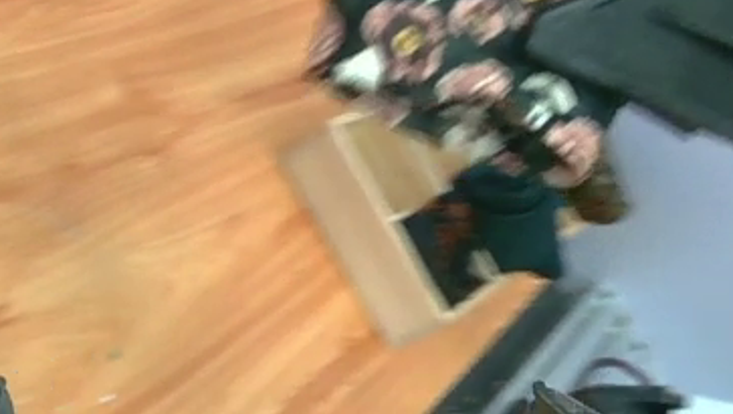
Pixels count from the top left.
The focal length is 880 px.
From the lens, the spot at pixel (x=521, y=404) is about 0.691 m away.
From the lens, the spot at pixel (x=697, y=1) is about 0.262 m away.
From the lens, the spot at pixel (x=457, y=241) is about 0.633 m away.
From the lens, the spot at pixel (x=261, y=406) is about 0.518 m away.
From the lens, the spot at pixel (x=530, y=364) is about 0.731 m away.
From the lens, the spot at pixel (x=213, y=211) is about 0.561 m away.
